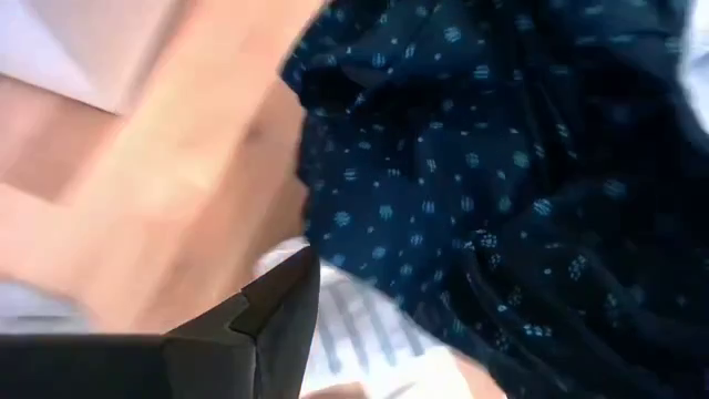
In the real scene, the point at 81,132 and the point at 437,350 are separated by 33.2 cm, point to point.
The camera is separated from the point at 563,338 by 6.4 cm.
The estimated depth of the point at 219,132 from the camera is 30.4 cm.
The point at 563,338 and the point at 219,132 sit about 29.6 cm from each other.
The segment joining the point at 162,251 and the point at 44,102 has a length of 14.5 cm.
